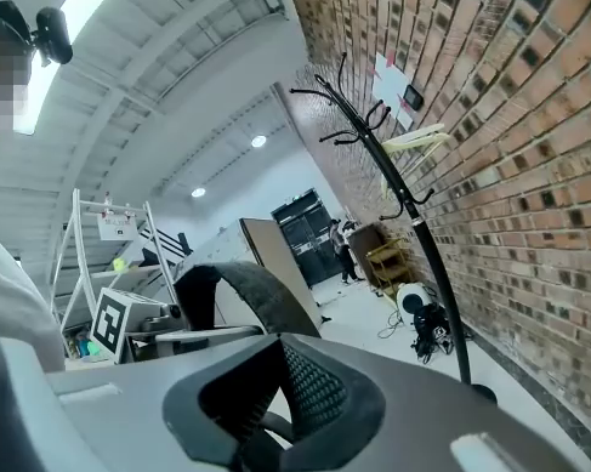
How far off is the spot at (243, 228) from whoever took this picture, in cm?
210.3 cm
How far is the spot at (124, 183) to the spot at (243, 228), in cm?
143.9 cm
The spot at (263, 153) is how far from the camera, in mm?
6203 mm
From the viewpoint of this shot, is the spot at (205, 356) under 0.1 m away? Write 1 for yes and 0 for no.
1
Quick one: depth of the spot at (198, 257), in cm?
232.3 cm
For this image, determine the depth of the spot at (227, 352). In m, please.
0.074 m
